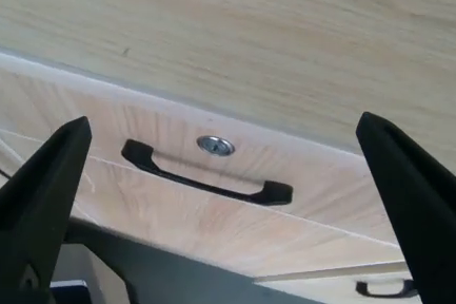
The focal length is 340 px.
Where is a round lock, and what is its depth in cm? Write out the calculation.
Pixel: (215, 146)
Edges: (196, 140), (233, 150)
Span in pixels = √((233 - 196)² + (150 - 140)²) = 38 px
Real span ≈ 2.6 cm
Distance from the camera = focal length × real span / span in pixels = 340 × 2.6 / 38 = 23.3 cm
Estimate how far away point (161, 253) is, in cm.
101.8
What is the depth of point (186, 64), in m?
0.202
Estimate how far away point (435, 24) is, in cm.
24.6
